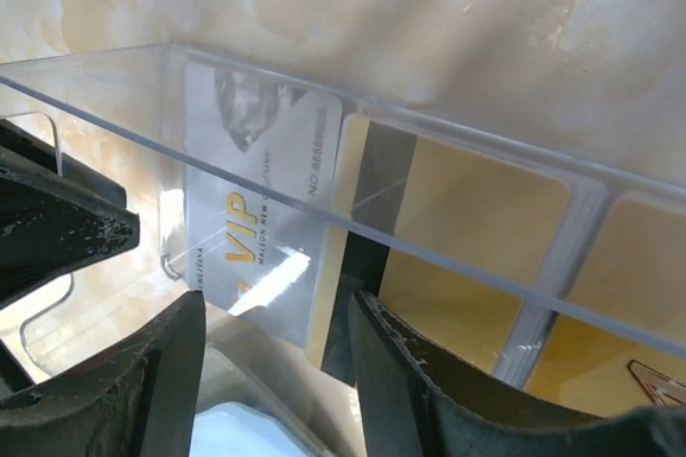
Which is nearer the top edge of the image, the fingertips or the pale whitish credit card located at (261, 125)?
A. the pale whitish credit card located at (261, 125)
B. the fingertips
A
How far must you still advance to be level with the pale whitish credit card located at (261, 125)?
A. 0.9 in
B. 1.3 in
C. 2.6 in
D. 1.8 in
D
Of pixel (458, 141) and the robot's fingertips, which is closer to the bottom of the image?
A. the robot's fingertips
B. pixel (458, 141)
A
